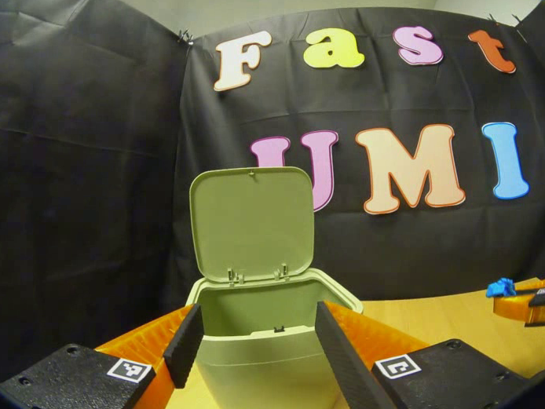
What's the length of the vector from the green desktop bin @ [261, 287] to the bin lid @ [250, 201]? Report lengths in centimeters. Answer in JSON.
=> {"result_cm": 16.9}
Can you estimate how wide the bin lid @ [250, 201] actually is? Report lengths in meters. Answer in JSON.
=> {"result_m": 0.191}
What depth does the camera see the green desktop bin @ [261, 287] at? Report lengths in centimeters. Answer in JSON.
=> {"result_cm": 39.1}
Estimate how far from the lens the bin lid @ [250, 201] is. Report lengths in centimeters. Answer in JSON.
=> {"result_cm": 37.2}
